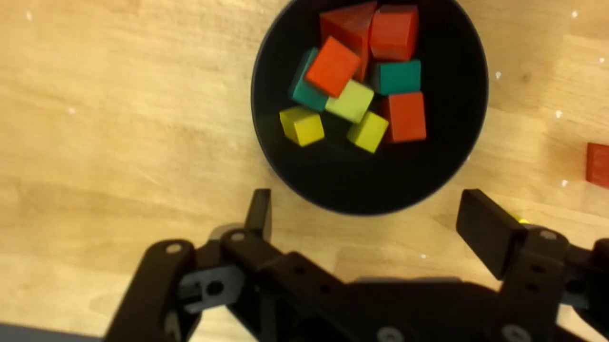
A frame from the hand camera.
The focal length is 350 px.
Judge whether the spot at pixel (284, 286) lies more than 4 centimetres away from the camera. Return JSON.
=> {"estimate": true}
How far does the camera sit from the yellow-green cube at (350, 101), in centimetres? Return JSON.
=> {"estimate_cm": 27}
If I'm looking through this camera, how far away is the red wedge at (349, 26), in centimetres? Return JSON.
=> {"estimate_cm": 25}
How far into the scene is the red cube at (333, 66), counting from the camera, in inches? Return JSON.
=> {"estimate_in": 10}
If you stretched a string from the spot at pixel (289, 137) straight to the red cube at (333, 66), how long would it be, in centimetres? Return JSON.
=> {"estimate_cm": 7}
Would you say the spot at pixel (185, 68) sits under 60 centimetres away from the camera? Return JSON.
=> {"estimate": true}
